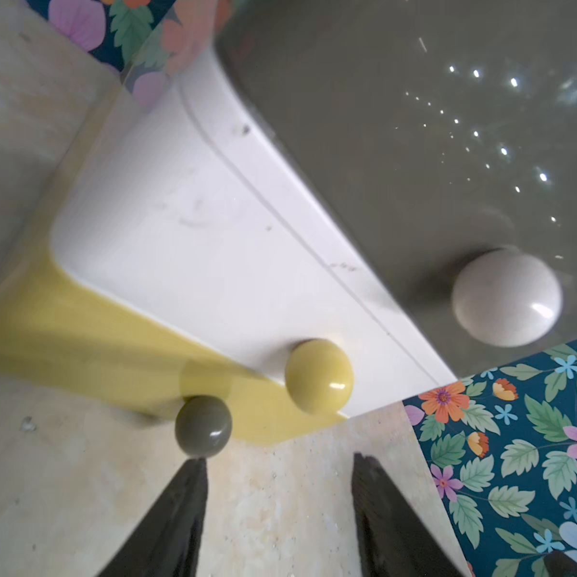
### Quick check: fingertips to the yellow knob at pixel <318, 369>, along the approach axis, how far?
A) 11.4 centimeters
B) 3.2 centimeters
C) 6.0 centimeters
B

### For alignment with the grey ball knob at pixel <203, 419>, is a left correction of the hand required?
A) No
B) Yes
B

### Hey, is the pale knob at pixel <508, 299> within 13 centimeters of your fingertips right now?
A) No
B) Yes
B

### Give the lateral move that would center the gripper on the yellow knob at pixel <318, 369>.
Right 1.2 centimeters

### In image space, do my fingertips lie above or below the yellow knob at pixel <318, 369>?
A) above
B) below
B

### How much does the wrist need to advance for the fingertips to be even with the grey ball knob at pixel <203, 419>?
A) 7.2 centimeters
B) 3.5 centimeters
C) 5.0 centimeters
C

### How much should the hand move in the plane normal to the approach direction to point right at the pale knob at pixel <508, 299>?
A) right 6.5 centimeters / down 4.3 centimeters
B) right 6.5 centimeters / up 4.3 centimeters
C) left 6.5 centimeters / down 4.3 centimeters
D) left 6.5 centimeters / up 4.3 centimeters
B

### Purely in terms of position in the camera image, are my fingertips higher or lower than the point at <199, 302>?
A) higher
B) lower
B

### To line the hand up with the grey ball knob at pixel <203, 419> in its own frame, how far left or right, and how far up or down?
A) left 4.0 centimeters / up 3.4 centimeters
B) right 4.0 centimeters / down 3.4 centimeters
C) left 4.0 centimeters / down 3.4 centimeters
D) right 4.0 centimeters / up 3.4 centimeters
C

